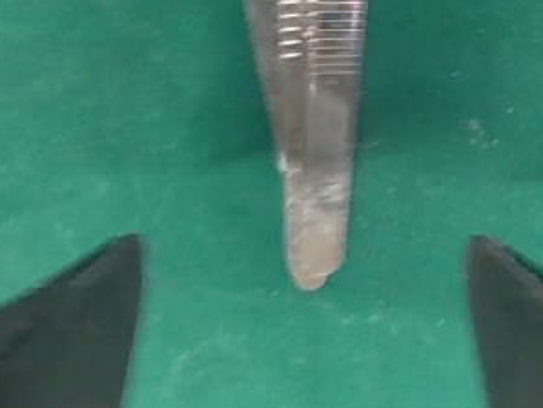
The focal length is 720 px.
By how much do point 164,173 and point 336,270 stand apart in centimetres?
5.2

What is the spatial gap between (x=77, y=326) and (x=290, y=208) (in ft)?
0.253

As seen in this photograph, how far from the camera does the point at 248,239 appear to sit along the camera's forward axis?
0.612ft

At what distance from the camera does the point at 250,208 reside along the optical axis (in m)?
0.180

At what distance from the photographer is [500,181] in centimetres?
16.6

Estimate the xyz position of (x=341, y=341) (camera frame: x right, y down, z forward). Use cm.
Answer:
(2.0, 3.9, 20.8)

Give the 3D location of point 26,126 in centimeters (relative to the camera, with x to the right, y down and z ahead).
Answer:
(-5.8, -1.8, 17.2)

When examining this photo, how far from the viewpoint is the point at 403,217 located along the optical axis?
0.577ft

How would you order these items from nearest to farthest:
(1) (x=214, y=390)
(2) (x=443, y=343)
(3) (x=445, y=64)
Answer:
(3) (x=445, y=64)
(2) (x=443, y=343)
(1) (x=214, y=390)

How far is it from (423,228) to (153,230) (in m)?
0.069

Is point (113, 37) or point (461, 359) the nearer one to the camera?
point (113, 37)

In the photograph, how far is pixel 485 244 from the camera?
137 millimetres

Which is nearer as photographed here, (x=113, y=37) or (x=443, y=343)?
(x=113, y=37)

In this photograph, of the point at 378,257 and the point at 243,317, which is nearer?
the point at 378,257

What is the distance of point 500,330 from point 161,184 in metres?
0.091

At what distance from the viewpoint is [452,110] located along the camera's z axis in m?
0.155

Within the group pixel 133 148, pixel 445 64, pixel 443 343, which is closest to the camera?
pixel 445 64

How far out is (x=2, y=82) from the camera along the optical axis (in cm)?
16.5

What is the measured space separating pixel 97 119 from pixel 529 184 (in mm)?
102

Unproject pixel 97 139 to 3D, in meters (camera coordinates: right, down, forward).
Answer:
(-0.041, -0.015, 0.172)

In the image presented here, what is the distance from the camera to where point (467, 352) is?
20.3 centimetres

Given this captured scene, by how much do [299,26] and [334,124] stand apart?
0.082 feet

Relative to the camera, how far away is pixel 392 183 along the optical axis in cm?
17.0
